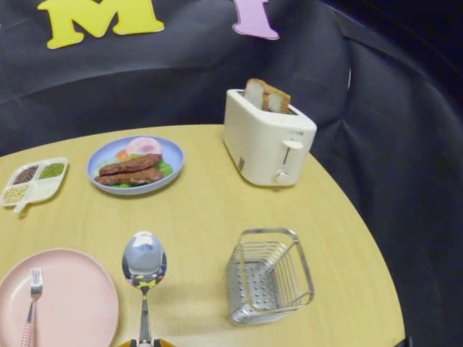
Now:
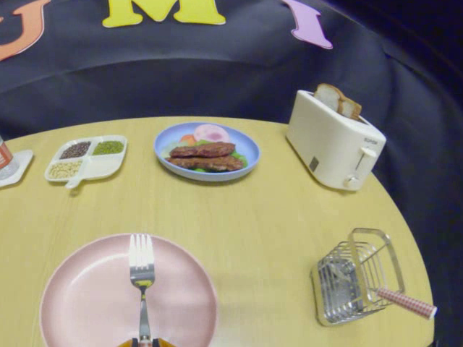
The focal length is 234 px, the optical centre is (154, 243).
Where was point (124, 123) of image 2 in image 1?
[69, 144]
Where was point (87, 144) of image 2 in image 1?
[35, 169]
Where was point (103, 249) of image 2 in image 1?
[38, 263]
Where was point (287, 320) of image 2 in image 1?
[196, 320]
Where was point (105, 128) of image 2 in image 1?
[52, 150]
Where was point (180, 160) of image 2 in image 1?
[106, 177]
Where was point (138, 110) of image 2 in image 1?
[85, 127]
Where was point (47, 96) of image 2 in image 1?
[4, 122]
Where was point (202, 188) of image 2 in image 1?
[126, 201]
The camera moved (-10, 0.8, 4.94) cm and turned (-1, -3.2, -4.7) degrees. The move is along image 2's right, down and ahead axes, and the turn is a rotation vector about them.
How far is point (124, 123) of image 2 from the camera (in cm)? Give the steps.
In image 1: (69, 144)
Lens distortion: too large to triangulate
Depth by eye ~ 53.4 cm
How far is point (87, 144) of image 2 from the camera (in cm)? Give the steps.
In image 1: (35, 169)
Lens distortion: too large to triangulate
Depth by eye ~ 45.2 cm
